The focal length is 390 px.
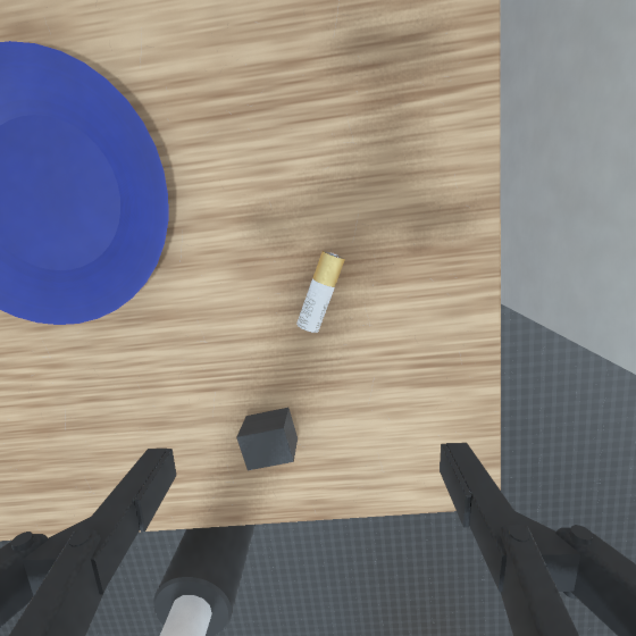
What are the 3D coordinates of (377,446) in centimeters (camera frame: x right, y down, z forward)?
(6.1, 13.1, 39.2)

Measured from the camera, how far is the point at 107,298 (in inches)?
13.75

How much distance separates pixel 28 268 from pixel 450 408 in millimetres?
419

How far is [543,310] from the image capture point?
962 millimetres

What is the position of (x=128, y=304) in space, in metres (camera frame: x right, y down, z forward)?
(-0.179, -0.012, 0.366)

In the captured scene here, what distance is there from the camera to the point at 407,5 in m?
0.295

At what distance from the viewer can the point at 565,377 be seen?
132.9 centimetres

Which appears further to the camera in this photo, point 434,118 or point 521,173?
point 521,173

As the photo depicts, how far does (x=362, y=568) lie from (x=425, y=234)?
1656mm

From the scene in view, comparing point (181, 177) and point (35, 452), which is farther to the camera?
point (35, 452)

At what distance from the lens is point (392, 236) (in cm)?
33.9

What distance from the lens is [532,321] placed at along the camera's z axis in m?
1.285

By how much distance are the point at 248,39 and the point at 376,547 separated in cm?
171.2

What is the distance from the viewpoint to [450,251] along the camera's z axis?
13.37 inches

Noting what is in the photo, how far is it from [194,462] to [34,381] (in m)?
0.181

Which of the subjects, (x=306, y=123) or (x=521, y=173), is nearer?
(x=306, y=123)

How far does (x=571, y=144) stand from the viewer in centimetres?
78.1
